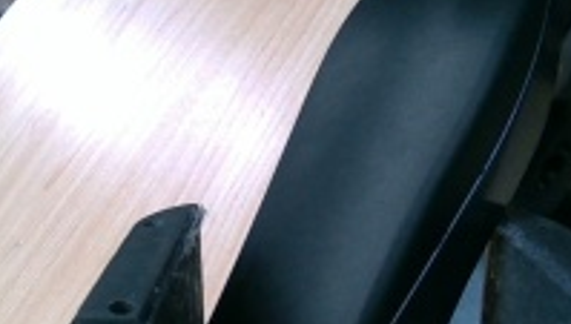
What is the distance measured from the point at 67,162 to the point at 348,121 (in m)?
0.283

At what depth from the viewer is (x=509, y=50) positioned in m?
0.086

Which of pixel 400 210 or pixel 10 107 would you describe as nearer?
pixel 400 210

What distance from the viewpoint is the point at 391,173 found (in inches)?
3.41

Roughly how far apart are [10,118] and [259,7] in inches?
7.61

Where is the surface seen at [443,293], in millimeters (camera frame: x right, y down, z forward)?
(22, 18, 85)

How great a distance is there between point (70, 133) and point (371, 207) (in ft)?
1.023

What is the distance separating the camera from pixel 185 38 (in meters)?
0.362

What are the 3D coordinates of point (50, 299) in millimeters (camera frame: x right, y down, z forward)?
(-108, 63, 281)

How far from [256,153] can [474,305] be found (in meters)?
0.129

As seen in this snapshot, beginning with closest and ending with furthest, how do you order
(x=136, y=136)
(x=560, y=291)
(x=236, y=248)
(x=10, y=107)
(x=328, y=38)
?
(x=560, y=291) < (x=236, y=248) < (x=328, y=38) < (x=136, y=136) < (x=10, y=107)

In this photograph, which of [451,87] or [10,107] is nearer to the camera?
[451,87]

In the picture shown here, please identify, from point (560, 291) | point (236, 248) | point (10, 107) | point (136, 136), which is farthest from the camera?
point (10, 107)

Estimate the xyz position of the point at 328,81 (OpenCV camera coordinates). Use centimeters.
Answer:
(0.7, -1.3, 10.1)

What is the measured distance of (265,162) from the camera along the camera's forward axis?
26.4 cm

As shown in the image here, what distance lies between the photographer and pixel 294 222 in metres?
0.093

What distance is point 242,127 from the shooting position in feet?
0.942

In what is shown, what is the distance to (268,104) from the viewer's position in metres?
0.288

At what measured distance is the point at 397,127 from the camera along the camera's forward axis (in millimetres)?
89

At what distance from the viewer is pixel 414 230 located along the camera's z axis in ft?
0.267

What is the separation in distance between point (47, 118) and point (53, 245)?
112 mm

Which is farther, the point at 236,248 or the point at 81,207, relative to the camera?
the point at 81,207

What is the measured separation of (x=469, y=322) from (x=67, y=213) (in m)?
0.221
